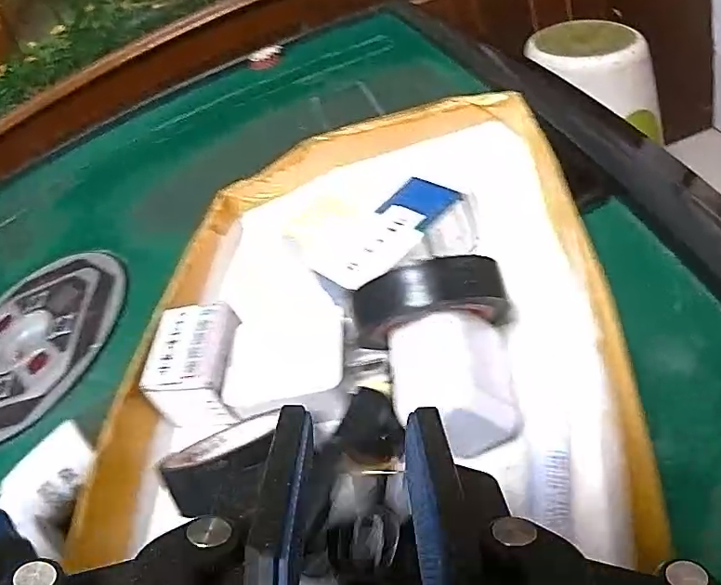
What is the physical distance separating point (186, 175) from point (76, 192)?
163mm

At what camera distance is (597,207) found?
0.280 m

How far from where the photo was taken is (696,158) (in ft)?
4.569

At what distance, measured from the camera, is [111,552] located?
18.9cm

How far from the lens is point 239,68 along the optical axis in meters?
0.658

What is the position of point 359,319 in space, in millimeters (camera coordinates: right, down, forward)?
(0, 10, 205)

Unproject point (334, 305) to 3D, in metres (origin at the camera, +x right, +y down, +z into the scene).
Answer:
(-0.011, 0.006, 0.246)

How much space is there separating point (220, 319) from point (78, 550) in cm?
11.6

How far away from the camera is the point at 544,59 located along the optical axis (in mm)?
1060

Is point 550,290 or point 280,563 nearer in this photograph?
point 280,563

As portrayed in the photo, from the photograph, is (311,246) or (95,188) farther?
(95,188)

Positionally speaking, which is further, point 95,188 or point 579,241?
point 95,188

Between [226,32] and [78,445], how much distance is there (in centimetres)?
119.5

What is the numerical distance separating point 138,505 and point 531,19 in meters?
1.462

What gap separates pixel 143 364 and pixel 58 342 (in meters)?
0.152

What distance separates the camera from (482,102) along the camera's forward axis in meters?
0.281

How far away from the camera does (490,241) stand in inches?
9.96

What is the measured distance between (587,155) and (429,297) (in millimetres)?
184

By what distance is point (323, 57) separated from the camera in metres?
0.592

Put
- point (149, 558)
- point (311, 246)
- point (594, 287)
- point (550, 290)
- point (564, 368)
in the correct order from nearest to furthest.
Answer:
point (149, 558) → point (594, 287) → point (564, 368) → point (550, 290) → point (311, 246)

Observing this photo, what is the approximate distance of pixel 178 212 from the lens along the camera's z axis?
426 millimetres

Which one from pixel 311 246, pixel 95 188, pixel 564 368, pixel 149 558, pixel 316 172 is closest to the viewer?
pixel 149 558

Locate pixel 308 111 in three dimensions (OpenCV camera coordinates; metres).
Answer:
(-0.045, -0.159, 0.488)
